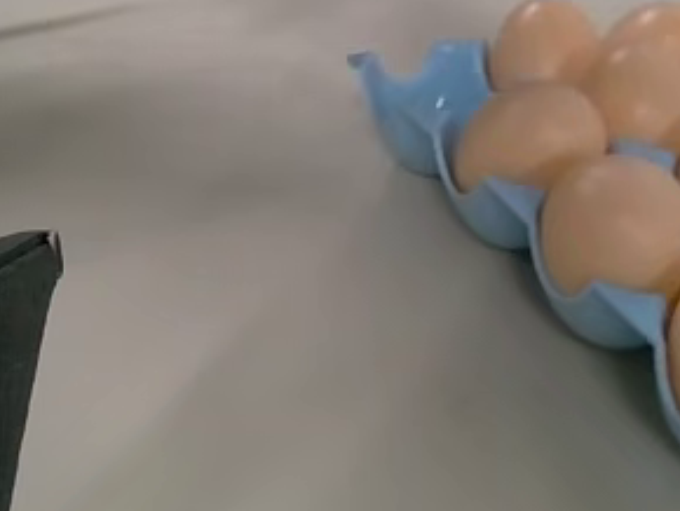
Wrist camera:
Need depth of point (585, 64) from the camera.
Looks like 318 mm.
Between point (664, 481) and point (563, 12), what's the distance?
~171 mm
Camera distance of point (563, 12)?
That's 321 mm.
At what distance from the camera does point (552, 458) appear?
Point (552, 458) sits about 225 mm away.
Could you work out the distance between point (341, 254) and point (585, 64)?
Around 114 mm.
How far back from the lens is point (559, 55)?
Close to 317 mm.
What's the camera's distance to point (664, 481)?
Looks like 220 mm.
